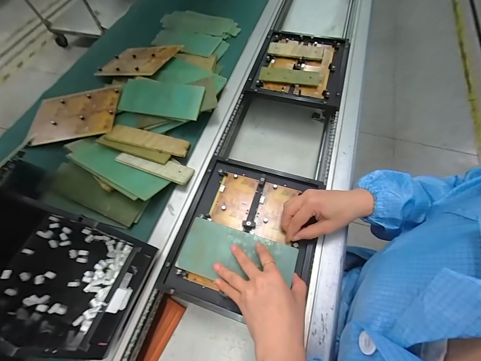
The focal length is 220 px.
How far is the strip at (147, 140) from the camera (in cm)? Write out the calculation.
Edges: (110, 131), (188, 150)
Physical size ≈ 17.1 cm
Size in pixels = √((188 - 110)² + (150 - 131)²) = 80 px
Depth = focal length × physical size / size in pixels = 220 × 17.1 / 80 = 47.0 cm
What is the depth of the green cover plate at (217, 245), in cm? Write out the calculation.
Edges: (184, 242), (292, 276)
Physical size ≈ 18.9 cm
Size in pixels = √((292 - 184)² + (276 - 242)²) = 113 px
Depth = focal length × physical size / size in pixels = 220 × 18.9 / 113 = 36.8 cm
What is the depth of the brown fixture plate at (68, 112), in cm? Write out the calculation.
Edges: (30, 144), (120, 86)
Physical size ≈ 24.7 cm
Size in pixels = √((120 - 30)² + (144 - 86)²) = 107 px
Depth = focal length × physical size / size in pixels = 220 × 24.7 / 107 = 50.8 cm
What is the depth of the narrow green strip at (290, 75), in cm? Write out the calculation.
Edges: (259, 73), (321, 79)
Physical size ≈ 16.2 cm
Size in pixels = √((321 - 259)² + (79 - 73)²) = 62 px
Depth = focal length × physical size / size in pixels = 220 × 16.2 / 62 = 57.5 cm
